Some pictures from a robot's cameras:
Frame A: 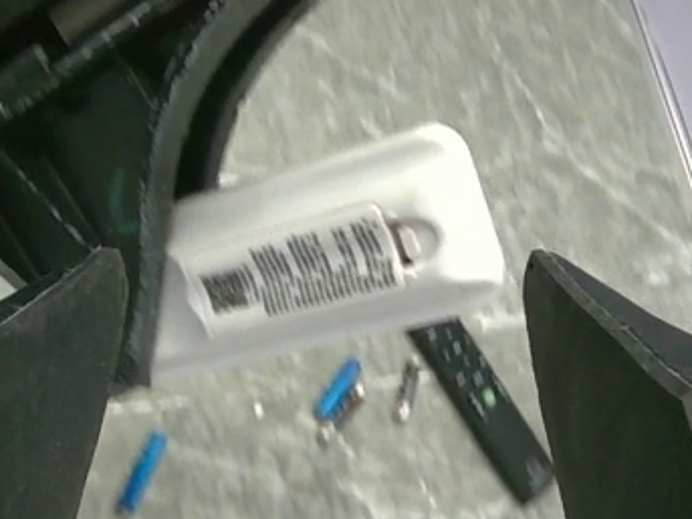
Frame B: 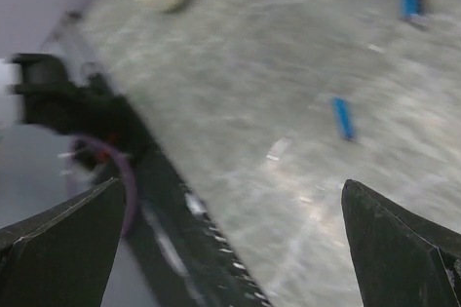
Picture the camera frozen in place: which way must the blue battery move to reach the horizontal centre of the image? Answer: left
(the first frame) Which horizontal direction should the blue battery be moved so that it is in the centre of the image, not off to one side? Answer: right
